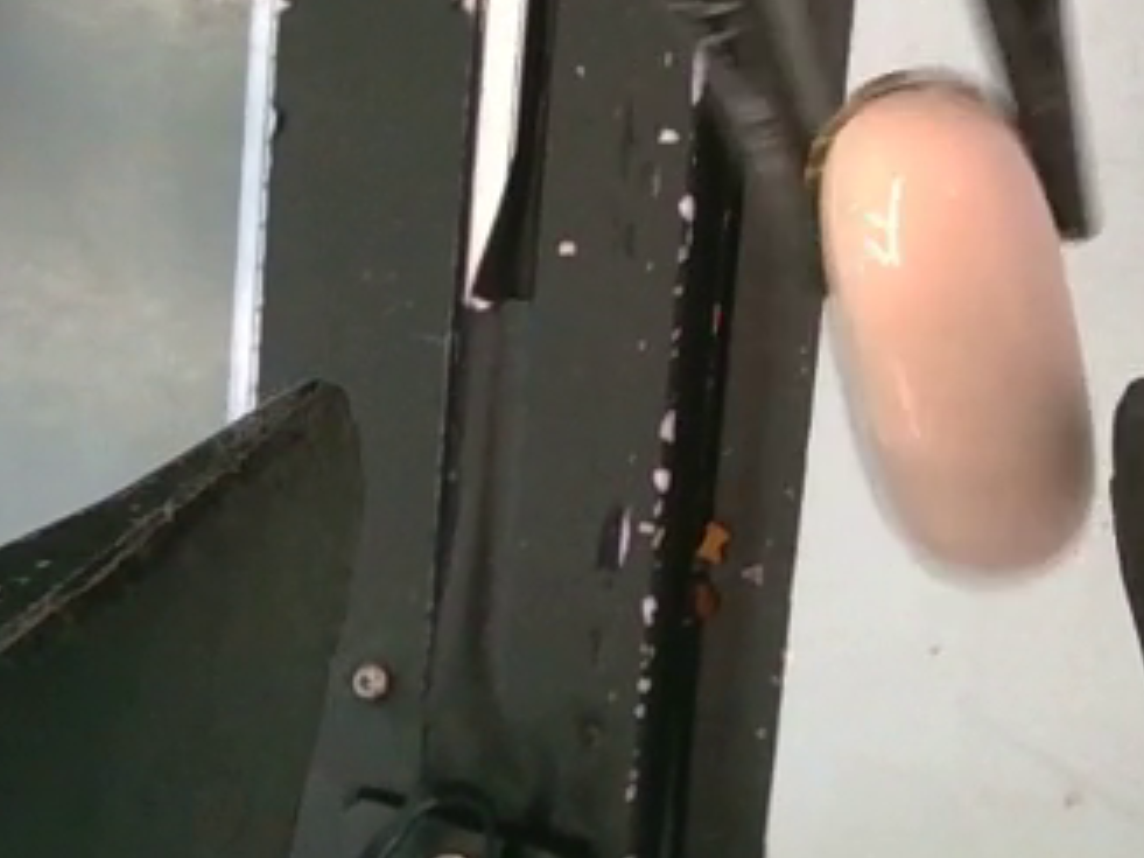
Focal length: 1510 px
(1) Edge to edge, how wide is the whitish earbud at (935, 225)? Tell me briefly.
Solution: 2.4cm wide.
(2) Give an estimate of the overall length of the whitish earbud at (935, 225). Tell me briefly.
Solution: Roughly 5.2cm at its longest.
